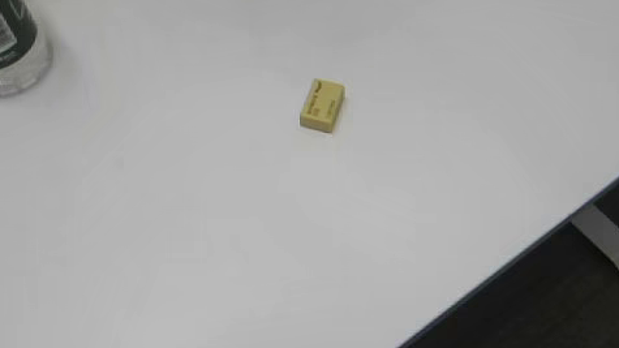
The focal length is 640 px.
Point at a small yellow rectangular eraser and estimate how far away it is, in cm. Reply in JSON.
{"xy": [322, 108], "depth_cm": 40.0}
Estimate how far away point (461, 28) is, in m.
0.450
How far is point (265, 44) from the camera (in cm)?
43.8
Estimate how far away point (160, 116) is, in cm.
40.7
